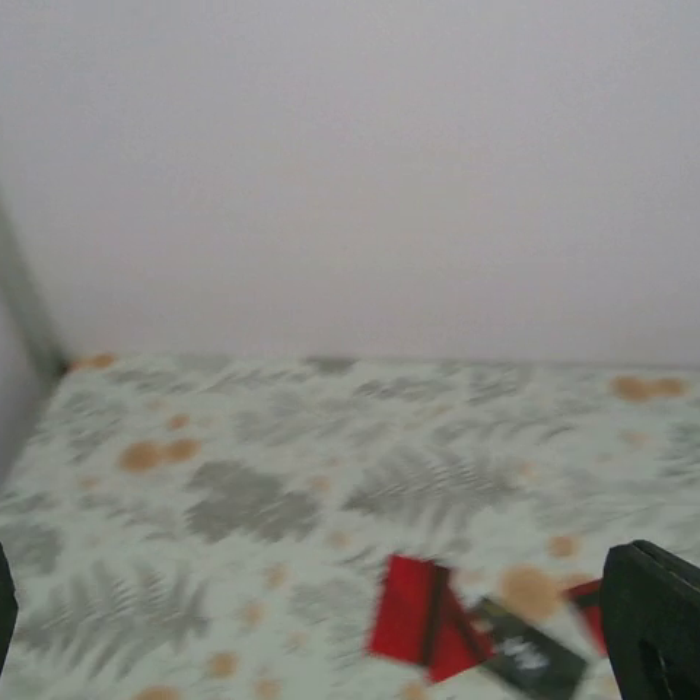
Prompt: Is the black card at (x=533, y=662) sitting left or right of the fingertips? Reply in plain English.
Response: Horizontally, the black card at (x=533, y=662) is offset from the gripper to the right.

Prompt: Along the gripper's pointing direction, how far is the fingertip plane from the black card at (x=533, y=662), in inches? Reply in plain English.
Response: The remaining forward travel before the fingers are even with the black card at (x=533, y=662) is 9.4in.

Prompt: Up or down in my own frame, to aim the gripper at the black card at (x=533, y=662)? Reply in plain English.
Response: To aim directly at the black card at (x=533, y=662), the end effector must shift, in its own frame, down.

